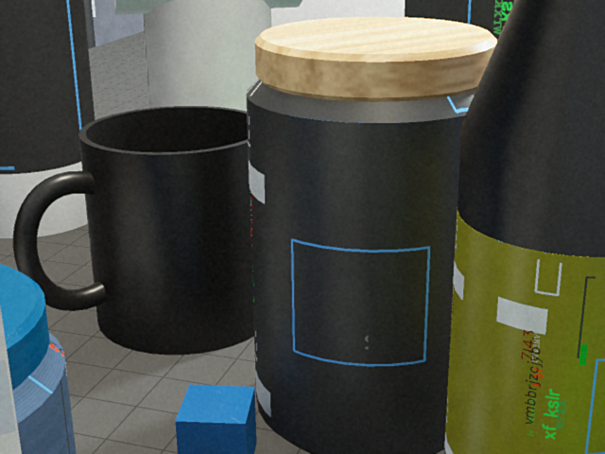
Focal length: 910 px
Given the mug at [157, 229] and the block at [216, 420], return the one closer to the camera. block
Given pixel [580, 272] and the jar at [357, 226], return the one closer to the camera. pixel [580, 272]
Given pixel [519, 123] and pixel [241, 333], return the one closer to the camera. pixel [519, 123]
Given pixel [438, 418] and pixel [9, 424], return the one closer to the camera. pixel [9, 424]
